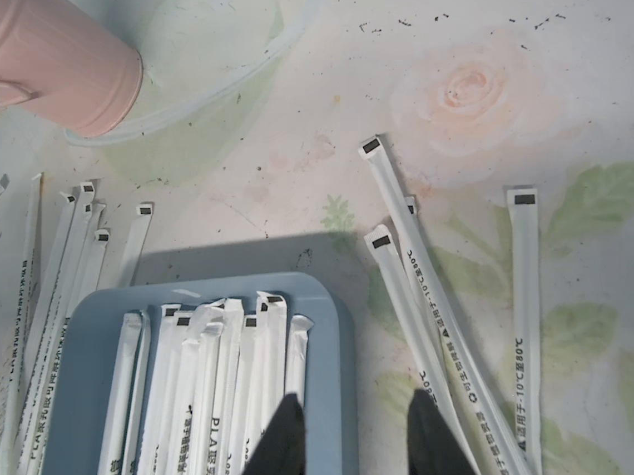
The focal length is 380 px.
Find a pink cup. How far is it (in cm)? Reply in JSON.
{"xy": [26, 49], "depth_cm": 27.0}
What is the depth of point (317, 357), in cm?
22.2
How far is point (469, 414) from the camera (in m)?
0.191
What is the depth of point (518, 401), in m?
0.184
